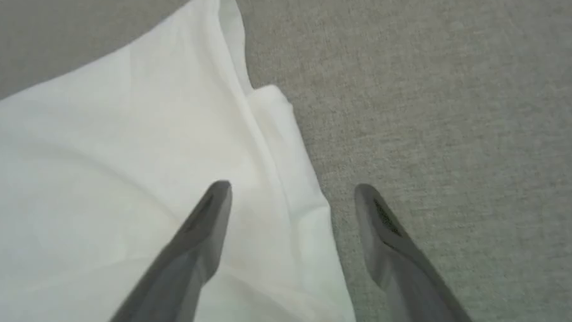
depth from camera for the point at [204, 237]
(in inches)
Answer:
Roughly 3.3 in.
How much distance lies between the point at [519, 255] and the point at [175, 171], point to point in inches?
Answer:
Roughly 5.9 in.
distance camera the point at [447, 139]
(in inches)
Answer:
Roughly 4.9 in.
farther from camera: the point at [175, 171] than the point at [519, 255]?
Answer:
Yep.
Say the depth of the point at [479, 27]. (in inches)
Answer:
Roughly 5.3 in.
what depth is the point at [508, 271] at
(in inches)
Answer:
Roughly 4.2 in.
